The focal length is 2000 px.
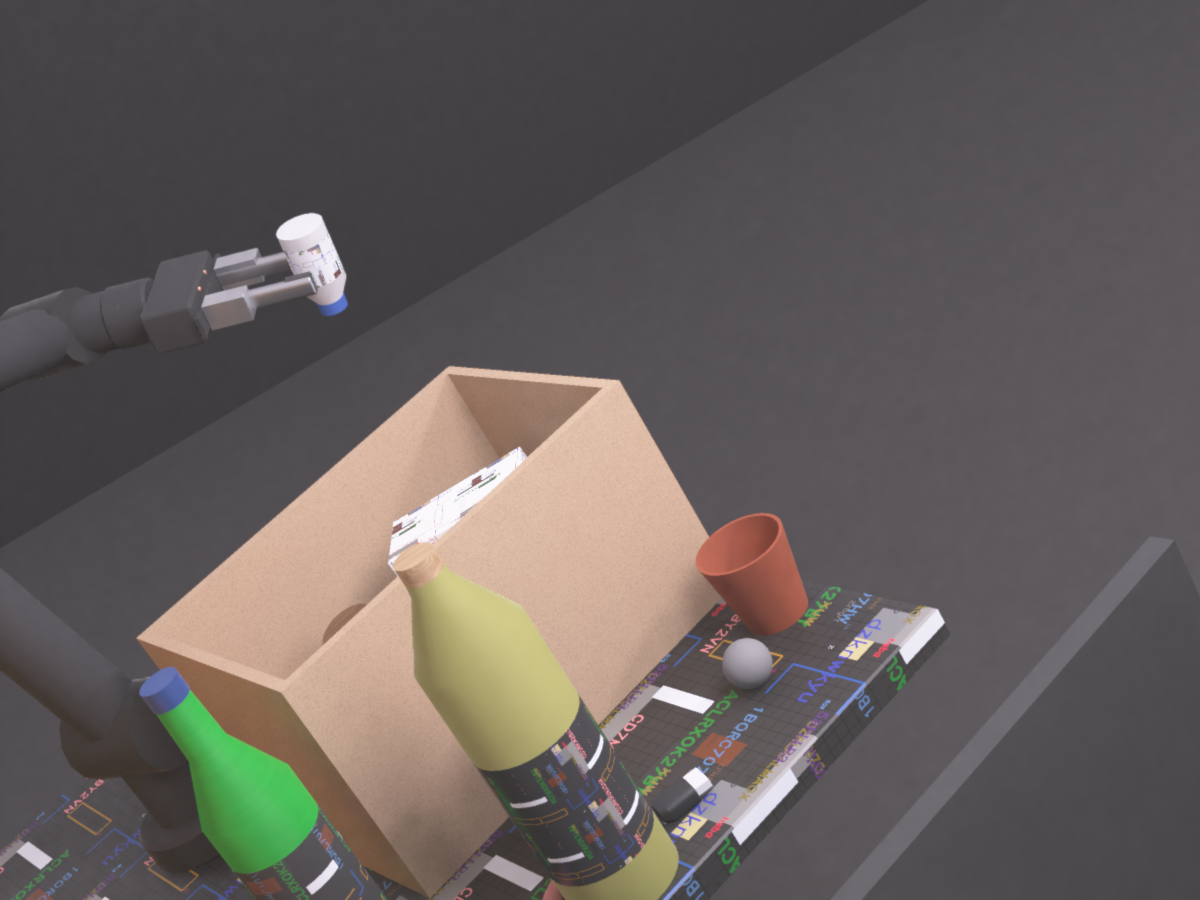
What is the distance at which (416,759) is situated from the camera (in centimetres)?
154.5

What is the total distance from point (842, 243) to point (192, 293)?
6.356 feet

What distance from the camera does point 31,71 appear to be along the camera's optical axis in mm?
4288

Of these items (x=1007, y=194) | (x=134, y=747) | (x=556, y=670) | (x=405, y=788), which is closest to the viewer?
(x=556, y=670)

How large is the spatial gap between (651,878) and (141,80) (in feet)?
10.797

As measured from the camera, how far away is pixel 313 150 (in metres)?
4.480

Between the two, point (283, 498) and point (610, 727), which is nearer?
point (610, 727)

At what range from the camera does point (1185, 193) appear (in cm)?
328.0

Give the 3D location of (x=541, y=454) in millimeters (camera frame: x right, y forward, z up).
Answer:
(-47, 1593, -4)

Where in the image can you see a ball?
(747,663)

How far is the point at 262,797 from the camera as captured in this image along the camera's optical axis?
4.617ft

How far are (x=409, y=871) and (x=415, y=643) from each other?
0.284 meters

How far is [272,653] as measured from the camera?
174.4 centimetres

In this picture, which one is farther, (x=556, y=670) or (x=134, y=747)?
(x=134, y=747)

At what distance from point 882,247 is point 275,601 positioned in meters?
2.152

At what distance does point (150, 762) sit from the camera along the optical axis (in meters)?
1.714

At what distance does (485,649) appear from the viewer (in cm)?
132.9

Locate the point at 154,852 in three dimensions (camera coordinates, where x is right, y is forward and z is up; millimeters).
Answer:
(-394, 1769, -356)
